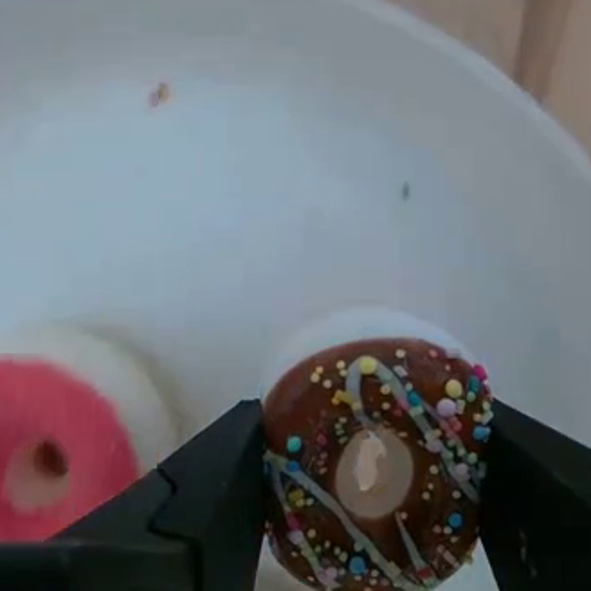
Do you have the red donut in sight?
Yes
Robot, is the white plate at x=590, y=287 under 10 centimetres from your finger tips? Don't guess: give skip if it isn't shown.
Yes
